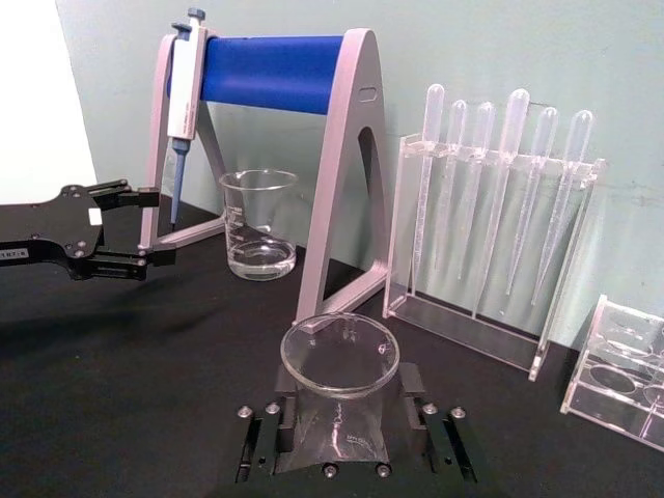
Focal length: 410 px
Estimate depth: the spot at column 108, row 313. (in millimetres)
421 millimetres.
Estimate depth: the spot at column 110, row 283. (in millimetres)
477 millimetres.
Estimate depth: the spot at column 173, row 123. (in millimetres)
451 millimetres.
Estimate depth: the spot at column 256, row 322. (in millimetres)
417 millimetres.
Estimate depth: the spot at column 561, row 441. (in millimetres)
294 millimetres.
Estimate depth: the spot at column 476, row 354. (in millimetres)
380 millimetres.
